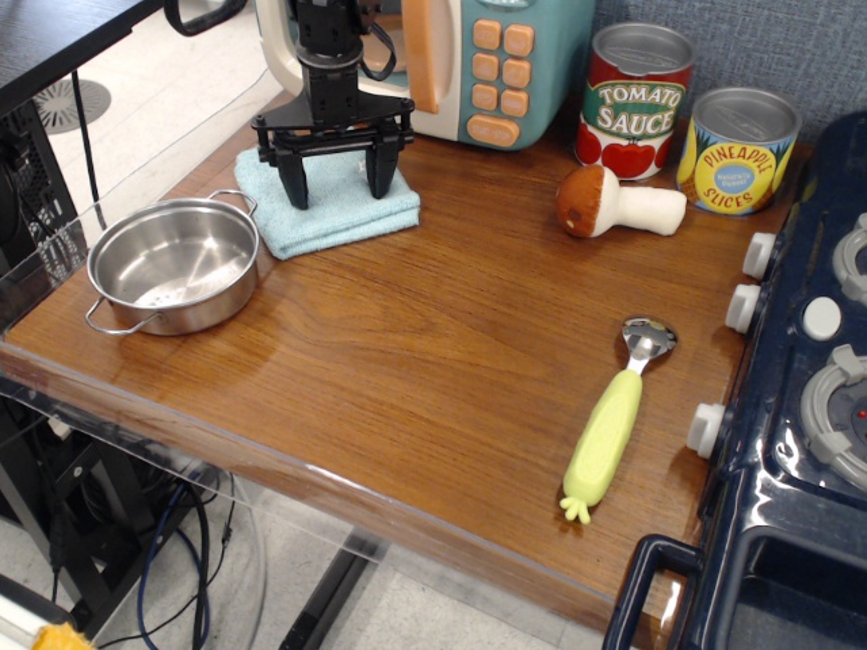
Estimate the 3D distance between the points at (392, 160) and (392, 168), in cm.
0.7
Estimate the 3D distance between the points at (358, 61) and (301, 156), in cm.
7.6
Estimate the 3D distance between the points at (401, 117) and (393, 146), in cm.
2.0
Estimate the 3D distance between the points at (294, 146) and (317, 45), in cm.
7.3
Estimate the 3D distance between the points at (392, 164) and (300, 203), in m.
0.067
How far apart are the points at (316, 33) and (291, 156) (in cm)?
8.2
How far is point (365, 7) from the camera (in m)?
0.460
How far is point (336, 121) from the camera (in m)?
0.511
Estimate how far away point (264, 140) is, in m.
0.518
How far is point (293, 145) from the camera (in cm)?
52.4
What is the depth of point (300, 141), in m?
0.527
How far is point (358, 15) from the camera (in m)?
0.457
